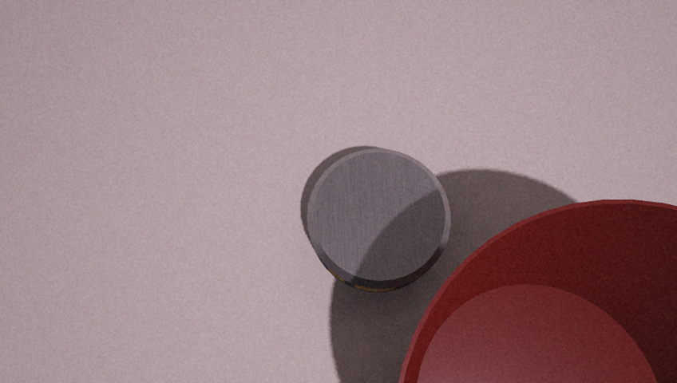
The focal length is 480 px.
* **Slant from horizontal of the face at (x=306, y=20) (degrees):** 0°
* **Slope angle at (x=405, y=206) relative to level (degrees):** 0°
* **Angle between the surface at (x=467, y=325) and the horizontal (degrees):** 0°
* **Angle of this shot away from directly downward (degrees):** 16°
